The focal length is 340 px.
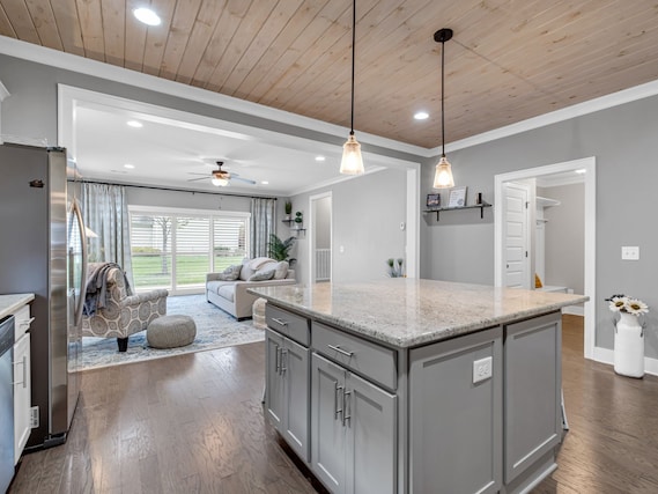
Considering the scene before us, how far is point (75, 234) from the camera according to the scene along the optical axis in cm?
231

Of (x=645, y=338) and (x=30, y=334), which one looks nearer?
(x=30, y=334)

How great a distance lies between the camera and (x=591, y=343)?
132 inches

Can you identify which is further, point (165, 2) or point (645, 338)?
point (645, 338)

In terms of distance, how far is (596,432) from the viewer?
2.10m

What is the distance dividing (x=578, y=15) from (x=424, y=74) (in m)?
1.08

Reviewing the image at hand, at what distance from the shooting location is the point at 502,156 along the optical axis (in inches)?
162

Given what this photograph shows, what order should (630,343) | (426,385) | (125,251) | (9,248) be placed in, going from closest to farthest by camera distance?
(426,385) → (9,248) → (630,343) → (125,251)

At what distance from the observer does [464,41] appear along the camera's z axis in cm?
235

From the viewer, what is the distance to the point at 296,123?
381cm

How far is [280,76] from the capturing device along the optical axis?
2.94 metres

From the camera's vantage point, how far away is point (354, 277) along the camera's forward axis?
6675mm

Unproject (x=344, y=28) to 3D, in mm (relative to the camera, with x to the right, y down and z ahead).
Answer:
(106, -1475, 2266)

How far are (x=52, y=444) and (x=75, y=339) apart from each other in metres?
0.67

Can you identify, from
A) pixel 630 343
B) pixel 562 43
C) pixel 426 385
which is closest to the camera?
pixel 426 385

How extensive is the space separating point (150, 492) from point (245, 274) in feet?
15.9

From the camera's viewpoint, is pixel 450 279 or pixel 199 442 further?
pixel 450 279

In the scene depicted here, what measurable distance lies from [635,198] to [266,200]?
7392mm

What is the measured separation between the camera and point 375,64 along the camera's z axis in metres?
2.70

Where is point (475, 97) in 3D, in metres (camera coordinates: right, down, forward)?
(1.45, -1.47, 3.25)

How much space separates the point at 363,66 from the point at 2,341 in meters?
2.83

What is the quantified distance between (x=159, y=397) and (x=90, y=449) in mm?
677

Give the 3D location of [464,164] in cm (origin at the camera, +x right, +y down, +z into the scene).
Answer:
(189, -114, 459)
